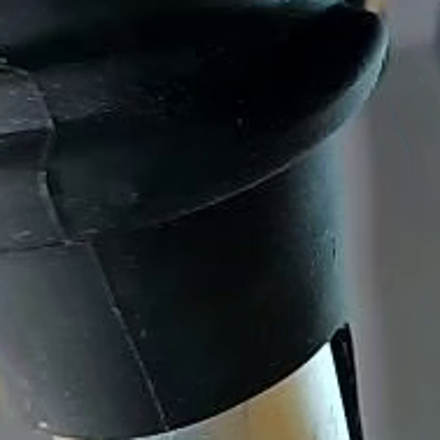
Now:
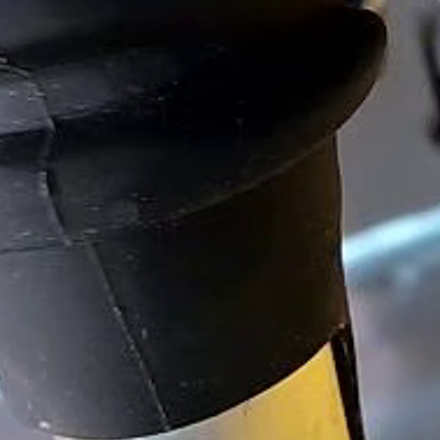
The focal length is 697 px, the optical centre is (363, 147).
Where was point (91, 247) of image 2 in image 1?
on the gripper
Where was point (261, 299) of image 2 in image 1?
on the gripper
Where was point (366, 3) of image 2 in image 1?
on the gripper
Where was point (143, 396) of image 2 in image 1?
on the gripper
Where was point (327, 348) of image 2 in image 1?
on the gripper
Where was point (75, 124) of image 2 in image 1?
on the gripper
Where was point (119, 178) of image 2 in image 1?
on the gripper
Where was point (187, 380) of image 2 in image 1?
on the gripper
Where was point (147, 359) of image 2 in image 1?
on the gripper
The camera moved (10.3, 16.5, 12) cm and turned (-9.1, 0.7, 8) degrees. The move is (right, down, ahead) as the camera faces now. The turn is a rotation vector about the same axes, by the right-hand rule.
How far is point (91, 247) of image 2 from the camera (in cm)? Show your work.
In image 1: it moves with the camera, so can't triangulate
Estimated depth ≈ 7.1 cm
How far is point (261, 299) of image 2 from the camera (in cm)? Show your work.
In image 1: it moves with the camera, so can't triangulate
Estimated depth ≈ 8.1 cm
